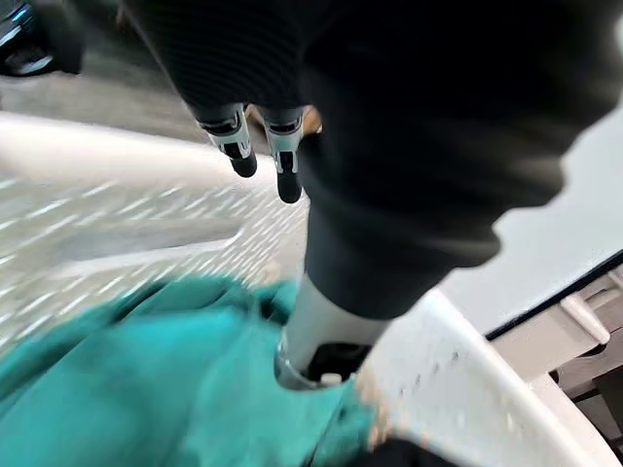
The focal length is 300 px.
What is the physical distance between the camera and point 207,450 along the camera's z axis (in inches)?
5.19

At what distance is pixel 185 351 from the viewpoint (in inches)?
6.02

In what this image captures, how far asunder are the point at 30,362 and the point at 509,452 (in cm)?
25.2

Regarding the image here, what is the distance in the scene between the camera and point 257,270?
23.0 centimetres

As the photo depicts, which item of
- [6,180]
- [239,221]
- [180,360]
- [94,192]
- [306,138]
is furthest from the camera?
[239,221]

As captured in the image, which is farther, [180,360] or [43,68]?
[43,68]

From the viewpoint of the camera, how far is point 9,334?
0.390 feet

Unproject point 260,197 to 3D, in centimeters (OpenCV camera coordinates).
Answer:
(-3.7, -3.4, 19.1)

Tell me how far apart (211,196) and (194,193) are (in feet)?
0.038

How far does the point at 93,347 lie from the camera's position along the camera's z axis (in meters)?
0.135

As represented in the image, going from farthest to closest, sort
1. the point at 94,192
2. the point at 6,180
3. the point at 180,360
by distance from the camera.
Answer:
the point at 180,360 > the point at 94,192 > the point at 6,180

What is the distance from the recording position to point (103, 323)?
146 mm

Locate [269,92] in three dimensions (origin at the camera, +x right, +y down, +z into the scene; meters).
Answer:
(-0.011, -0.036, 0.069)

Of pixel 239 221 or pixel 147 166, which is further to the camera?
pixel 239 221

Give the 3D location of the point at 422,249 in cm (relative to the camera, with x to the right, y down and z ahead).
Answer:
(1.9, 0.0, 5.6)

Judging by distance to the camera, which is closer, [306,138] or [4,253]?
[306,138]

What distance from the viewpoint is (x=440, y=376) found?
0.665ft

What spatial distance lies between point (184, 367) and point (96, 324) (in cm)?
4.6

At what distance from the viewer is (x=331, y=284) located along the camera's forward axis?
6.8cm

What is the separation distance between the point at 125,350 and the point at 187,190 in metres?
0.079

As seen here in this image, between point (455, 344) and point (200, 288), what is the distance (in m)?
0.167

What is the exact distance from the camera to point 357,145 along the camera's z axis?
0.051 metres

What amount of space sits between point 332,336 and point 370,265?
0.025 m
